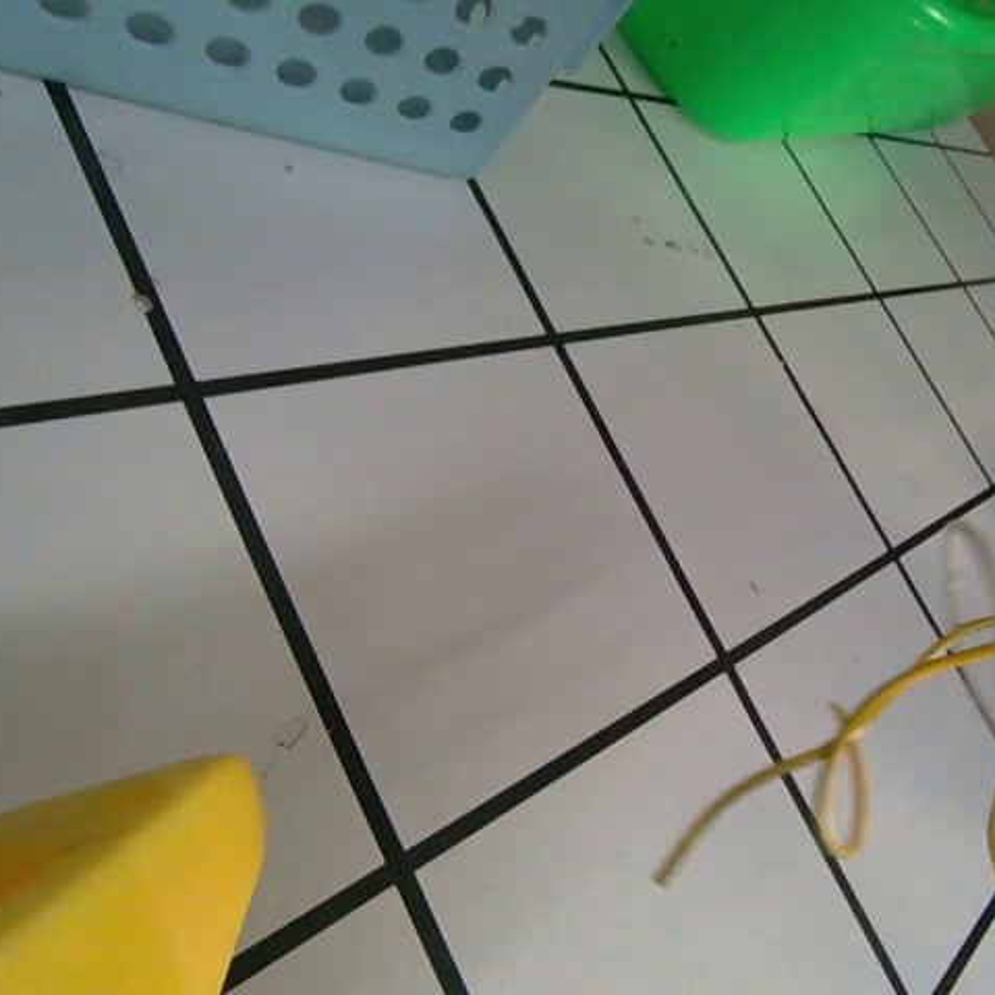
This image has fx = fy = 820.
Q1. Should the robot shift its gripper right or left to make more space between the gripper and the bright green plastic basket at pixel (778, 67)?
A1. left

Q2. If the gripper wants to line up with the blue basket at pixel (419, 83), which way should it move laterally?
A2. left

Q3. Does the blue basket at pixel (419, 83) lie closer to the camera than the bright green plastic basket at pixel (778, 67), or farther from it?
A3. closer

